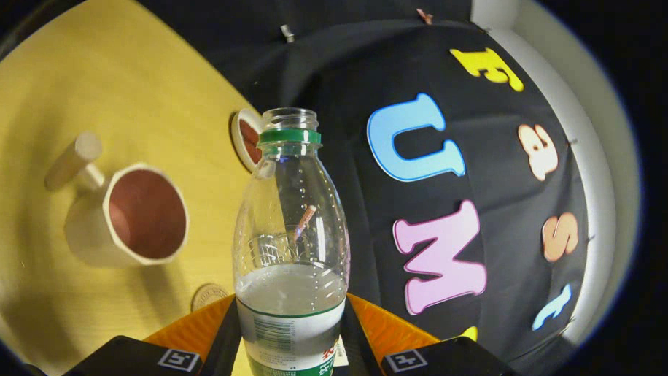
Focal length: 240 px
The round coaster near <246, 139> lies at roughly 59.6 cm from the camera.
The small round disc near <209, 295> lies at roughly 24.6 cm from the camera.
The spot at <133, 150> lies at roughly 23.6 cm from the camera.
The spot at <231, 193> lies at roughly 43.5 cm from the camera.
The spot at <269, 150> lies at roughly 10.7 cm from the camera.
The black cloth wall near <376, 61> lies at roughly 87.5 cm from the camera.
